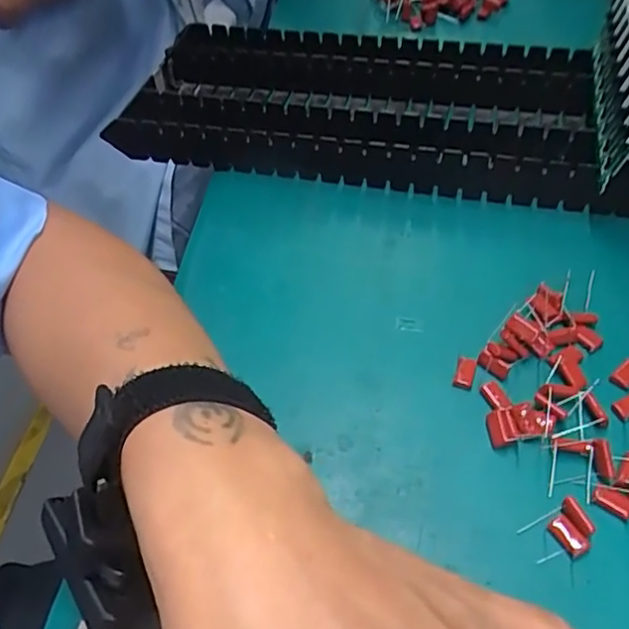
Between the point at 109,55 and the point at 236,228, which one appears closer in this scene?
the point at 236,228

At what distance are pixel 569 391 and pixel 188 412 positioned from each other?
182 millimetres

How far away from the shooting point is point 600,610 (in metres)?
0.232

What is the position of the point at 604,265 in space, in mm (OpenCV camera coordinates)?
(161, -27, 335)

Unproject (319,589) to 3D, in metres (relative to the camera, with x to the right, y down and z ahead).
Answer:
(0.001, 0.071, 0.156)

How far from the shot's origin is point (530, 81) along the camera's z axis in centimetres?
41.5

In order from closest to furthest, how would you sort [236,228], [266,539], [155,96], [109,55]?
[266,539] < [236,228] < [155,96] < [109,55]

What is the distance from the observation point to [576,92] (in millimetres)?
409

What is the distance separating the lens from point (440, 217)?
38.0 cm

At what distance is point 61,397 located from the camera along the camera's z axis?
25.7 cm

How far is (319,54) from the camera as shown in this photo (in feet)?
1.412

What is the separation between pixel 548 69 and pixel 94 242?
1.033 ft

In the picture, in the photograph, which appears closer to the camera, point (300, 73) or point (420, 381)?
point (420, 381)

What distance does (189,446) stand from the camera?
0.182m

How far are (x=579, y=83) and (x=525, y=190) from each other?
0.102 meters

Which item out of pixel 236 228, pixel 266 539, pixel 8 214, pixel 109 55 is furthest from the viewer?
pixel 109 55

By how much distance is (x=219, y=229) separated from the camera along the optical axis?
37.0cm

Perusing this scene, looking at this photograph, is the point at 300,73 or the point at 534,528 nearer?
the point at 534,528

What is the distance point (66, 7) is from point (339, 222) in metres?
0.375

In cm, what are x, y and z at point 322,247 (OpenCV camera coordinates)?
(0.5, -4.0, 35.8)

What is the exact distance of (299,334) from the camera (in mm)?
335

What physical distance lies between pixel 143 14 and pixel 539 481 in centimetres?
53.3
